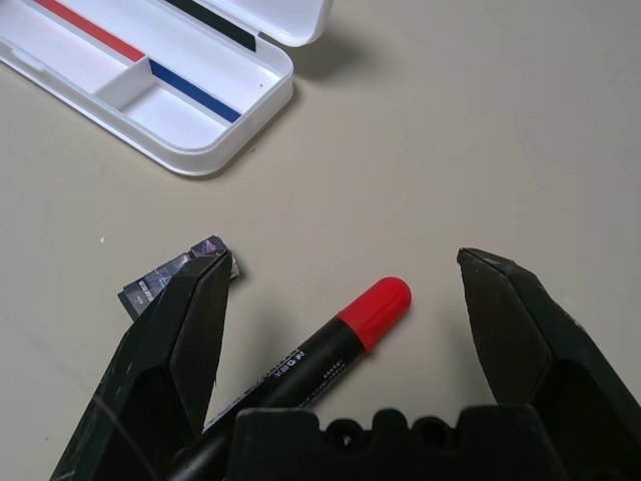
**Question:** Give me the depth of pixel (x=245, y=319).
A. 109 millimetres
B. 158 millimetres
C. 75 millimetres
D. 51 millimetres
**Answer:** B

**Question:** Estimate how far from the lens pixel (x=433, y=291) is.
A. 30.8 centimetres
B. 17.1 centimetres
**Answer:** B

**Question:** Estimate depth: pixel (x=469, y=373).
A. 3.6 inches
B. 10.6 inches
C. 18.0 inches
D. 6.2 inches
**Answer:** D

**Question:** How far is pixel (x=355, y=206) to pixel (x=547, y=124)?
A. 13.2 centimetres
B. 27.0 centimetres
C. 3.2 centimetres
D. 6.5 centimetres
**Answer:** A

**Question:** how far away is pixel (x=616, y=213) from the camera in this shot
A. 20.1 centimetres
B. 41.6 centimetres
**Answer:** A

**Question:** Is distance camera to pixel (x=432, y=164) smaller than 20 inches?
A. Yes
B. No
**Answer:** A

